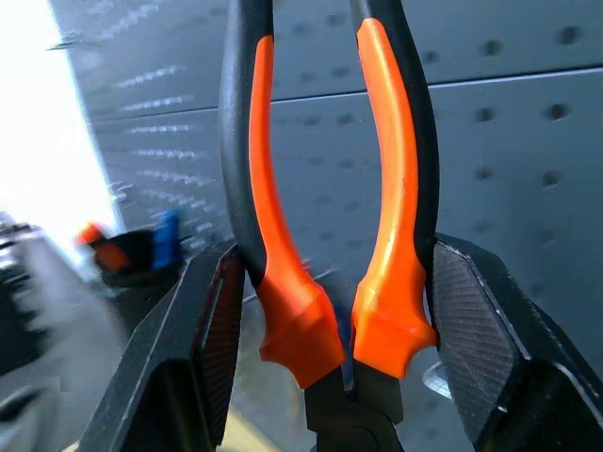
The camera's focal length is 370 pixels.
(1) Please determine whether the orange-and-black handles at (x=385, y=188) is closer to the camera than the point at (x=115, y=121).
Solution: Yes.
